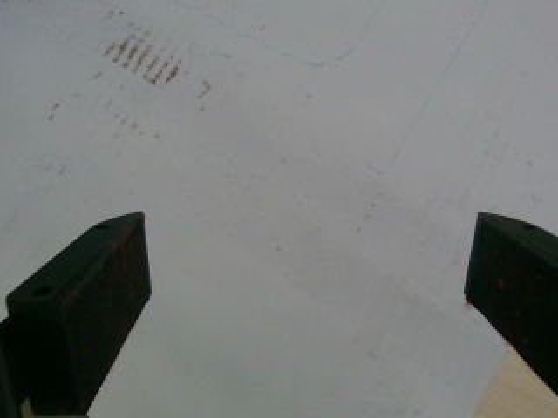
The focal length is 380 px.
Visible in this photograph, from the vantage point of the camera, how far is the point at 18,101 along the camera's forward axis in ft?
0.970

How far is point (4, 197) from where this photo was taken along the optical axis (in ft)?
0.897

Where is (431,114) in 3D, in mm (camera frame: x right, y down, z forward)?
(104, -65, 260)

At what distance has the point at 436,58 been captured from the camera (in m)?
0.271

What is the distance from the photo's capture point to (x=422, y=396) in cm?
21.7

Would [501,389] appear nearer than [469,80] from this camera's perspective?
Yes

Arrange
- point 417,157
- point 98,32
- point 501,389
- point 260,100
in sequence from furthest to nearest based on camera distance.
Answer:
point 98,32
point 260,100
point 417,157
point 501,389

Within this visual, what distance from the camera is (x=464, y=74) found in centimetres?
26.6

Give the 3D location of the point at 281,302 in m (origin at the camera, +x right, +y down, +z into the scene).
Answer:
(0.002, 0.058, 0.237)

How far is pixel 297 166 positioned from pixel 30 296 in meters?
0.209

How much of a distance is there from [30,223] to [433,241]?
0.904 ft

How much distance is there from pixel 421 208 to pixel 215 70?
7.03 inches

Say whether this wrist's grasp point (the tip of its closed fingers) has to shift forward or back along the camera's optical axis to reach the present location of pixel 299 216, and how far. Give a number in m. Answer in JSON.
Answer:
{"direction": "forward", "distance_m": 0.137}

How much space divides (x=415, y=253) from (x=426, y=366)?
66mm

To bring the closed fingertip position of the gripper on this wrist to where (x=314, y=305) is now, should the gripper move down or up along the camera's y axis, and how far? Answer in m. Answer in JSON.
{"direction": "down", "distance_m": 0.053}

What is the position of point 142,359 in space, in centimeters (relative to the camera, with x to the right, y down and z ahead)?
(-8.6, 9.5, 23.6)

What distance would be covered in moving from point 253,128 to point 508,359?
0.214m

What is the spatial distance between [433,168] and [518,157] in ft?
0.179

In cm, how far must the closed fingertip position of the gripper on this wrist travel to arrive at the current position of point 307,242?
13.4

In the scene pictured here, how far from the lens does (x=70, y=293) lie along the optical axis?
0.064 m

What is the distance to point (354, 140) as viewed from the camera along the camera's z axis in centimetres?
26.0

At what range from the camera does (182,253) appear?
0.251 meters

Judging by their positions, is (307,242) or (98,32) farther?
(98,32)

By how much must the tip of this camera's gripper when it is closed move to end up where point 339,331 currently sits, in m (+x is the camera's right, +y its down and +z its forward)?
(0.030, 0.068, 0.117)

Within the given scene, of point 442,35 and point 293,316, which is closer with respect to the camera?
point 293,316

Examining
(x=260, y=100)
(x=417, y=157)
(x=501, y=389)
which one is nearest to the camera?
(x=501, y=389)

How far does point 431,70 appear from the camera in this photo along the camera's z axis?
10.58 inches
